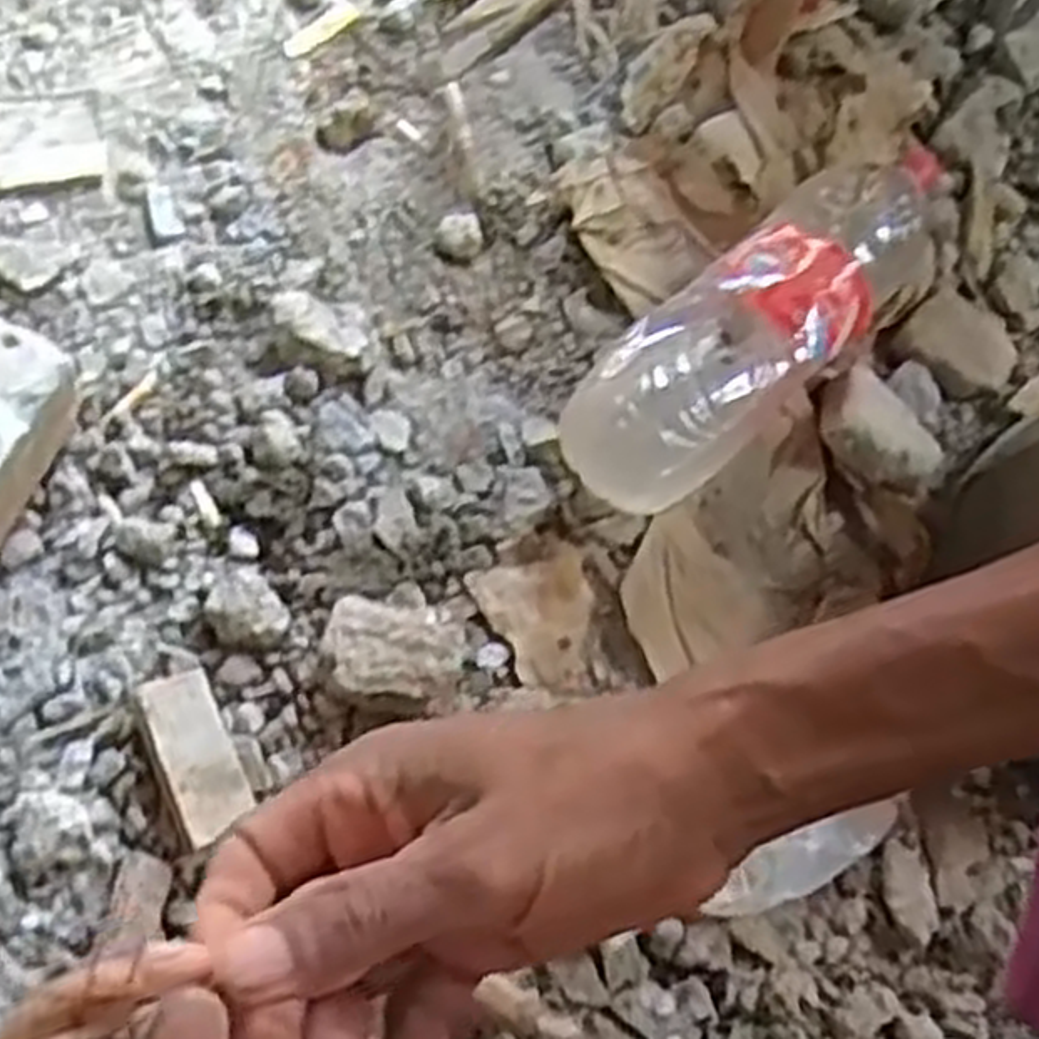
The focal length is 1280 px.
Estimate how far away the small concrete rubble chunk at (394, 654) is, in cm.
68.2
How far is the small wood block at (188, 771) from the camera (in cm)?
65.7
